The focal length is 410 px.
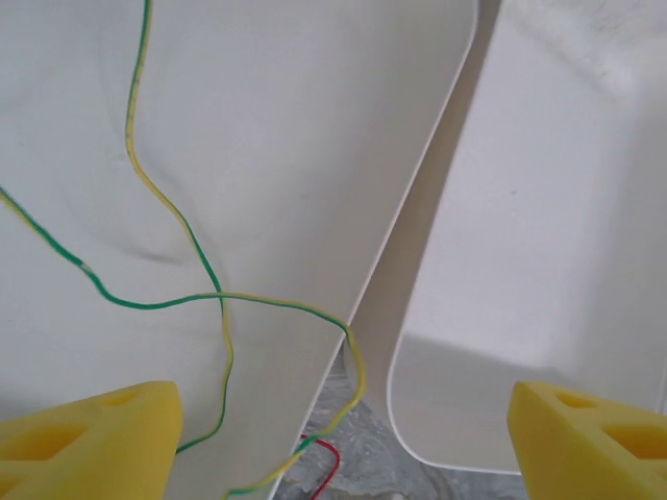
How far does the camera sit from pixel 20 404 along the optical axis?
205 millimetres

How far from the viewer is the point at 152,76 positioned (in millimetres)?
220

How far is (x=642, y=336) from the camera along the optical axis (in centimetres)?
33.2

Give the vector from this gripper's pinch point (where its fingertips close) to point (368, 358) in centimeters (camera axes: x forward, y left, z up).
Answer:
(14.0, -1.6, -2.7)

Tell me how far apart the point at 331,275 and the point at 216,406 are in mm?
110

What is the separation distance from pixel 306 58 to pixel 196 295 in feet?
0.52

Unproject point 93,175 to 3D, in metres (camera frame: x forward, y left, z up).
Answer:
(0.211, 0.128, 0.039)

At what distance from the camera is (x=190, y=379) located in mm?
238

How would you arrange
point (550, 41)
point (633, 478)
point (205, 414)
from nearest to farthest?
point (633, 478)
point (205, 414)
point (550, 41)

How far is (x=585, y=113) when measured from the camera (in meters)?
0.37

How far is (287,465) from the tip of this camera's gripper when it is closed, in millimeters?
116

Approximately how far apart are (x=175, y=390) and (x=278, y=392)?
0.14m

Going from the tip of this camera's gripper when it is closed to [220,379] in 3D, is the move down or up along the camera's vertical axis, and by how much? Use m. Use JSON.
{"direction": "down", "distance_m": 0.043}

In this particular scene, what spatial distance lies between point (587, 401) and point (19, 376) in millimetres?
246

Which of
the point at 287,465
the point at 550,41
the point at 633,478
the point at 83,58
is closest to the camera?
the point at 633,478

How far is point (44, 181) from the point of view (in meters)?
0.20

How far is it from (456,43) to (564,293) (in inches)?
10.02

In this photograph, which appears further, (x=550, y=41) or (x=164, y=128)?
(x=550, y=41)

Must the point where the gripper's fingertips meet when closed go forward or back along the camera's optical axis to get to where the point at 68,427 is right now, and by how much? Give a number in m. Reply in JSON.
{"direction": "back", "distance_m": 0.021}

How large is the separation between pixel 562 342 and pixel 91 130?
0.40 meters

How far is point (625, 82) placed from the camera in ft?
1.24

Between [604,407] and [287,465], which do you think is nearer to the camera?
[604,407]

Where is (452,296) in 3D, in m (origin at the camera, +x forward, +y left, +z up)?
(0.315, -0.088, -0.035)

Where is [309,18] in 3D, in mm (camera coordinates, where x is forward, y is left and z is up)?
(253, 18, 145)

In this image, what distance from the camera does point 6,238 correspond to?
198 millimetres

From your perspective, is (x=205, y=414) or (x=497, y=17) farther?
(x=205, y=414)

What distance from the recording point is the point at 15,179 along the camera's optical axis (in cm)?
19.8
